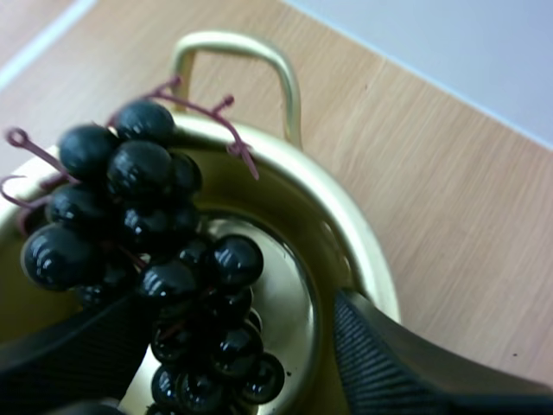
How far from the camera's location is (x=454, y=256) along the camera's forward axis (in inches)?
7.24

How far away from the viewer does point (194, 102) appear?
0.217 metres

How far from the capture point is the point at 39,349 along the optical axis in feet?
0.221

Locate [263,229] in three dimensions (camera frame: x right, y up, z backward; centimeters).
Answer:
(-0.8, -1.0, -18.1)

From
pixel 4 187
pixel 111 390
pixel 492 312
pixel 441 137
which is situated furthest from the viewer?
pixel 441 137

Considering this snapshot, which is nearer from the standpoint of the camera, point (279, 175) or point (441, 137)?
point (279, 175)

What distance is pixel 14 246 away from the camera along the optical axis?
12.2 centimetres

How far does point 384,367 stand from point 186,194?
3.04 inches

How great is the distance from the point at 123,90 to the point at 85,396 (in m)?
0.198

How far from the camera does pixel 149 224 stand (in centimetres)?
10.0

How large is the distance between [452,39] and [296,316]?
205 millimetres

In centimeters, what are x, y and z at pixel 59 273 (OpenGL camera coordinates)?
(-5.8, -1.7, -8.7)

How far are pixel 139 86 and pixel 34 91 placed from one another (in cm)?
7.3

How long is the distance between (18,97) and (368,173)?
237 millimetres

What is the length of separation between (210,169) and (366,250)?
0.249ft

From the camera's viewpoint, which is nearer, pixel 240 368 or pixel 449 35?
pixel 240 368

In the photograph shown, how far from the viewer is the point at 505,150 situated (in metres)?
0.200

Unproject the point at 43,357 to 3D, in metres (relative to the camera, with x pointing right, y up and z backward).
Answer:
(-0.047, -0.029, -0.066)

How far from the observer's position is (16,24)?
0.790 ft

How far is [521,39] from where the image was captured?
0.220 meters

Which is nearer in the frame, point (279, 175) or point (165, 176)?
point (165, 176)

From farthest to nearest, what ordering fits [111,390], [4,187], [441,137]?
[441,137]
[4,187]
[111,390]

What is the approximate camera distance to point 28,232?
0.400 feet
